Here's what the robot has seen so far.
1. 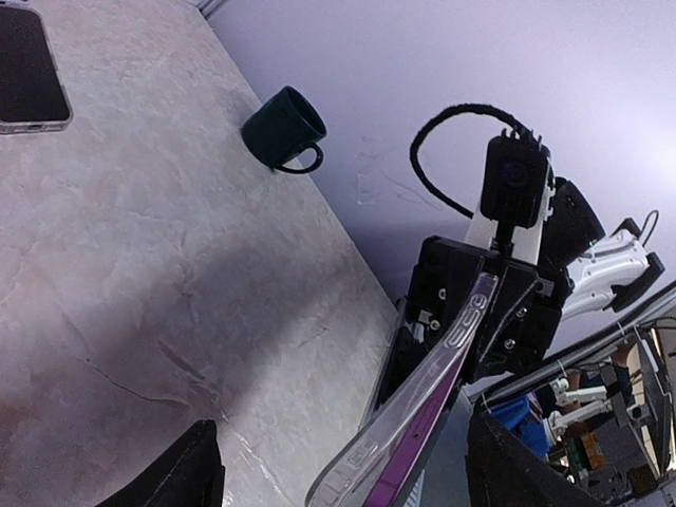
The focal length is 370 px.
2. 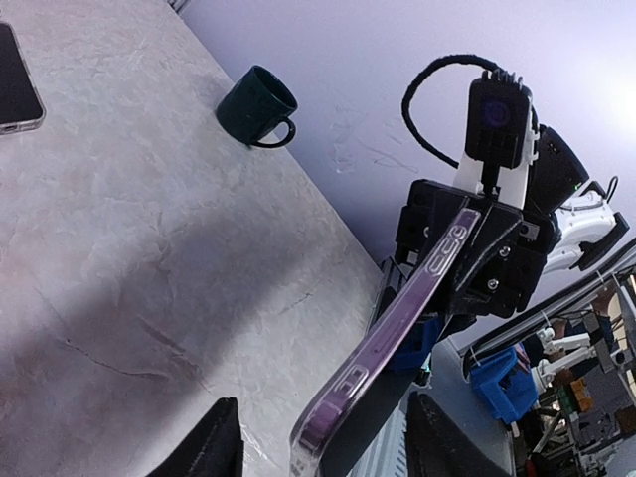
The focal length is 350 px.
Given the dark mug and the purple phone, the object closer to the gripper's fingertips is the purple phone.
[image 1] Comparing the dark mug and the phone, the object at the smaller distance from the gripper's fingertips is the phone.
